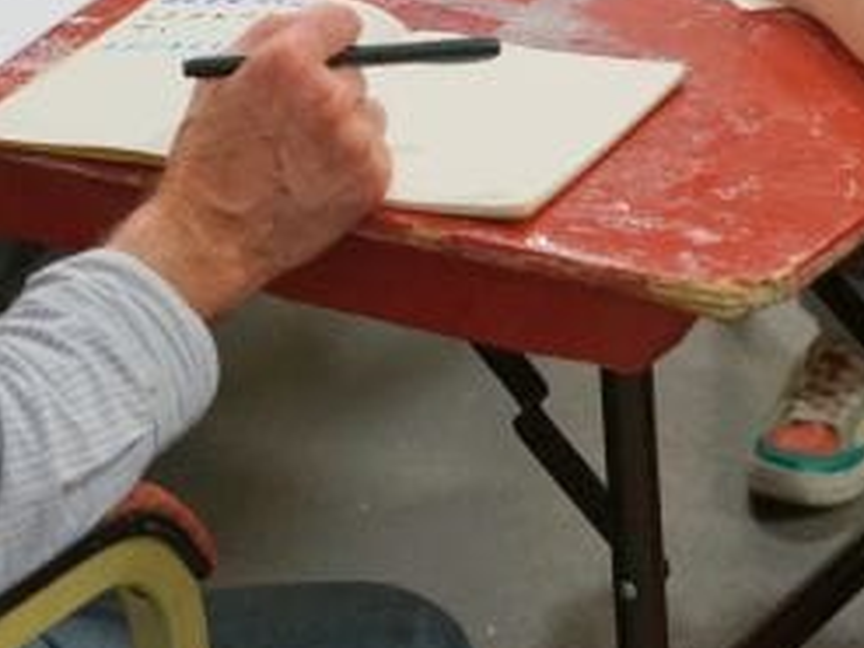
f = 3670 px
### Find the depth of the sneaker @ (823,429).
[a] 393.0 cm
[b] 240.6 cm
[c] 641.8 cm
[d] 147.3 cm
b

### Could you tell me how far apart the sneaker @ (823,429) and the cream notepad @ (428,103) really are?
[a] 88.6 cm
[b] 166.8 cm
a

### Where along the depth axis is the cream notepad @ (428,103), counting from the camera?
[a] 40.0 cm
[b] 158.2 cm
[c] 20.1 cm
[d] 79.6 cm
b

